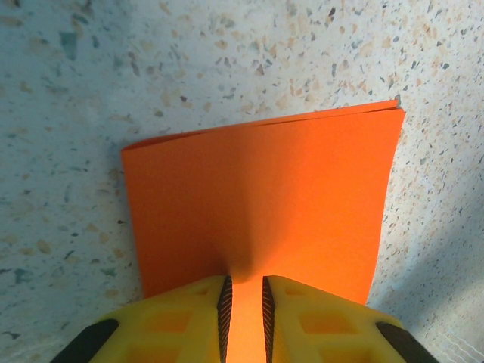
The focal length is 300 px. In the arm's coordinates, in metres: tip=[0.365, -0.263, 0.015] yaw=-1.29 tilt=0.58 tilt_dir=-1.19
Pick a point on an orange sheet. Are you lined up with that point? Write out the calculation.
Orange sheet: at (251, 200)
Spot straight below the gripper: (241, 284)
Gap right in the picture ≈ 0.003 m
Gap up in the picture ≈ 0.029 m
Picture right, in the arm's axes = (cos(yaw), sin(yaw)) = (cos(-1.29), sin(-1.29)) = (0.277, -0.961)
Picture up, in the arm's axes = (-sin(yaw), cos(yaw)) = (0.961, 0.277)
Move = gap right × picture right + gap up × picture up = 0.003 × (0.277, -0.961) + 0.029 × (0.961, 0.277) = (0.029, 0.005) m
Goal = tip + move = (0.365, -0.263) + (0.029, 0.005) = (0.394, -0.258) m
Distance to move = √(0.029² + 0.005²) = 0.029 m
Lined up (within 0.02 m)? 0.029 ≥ 0.02, so no
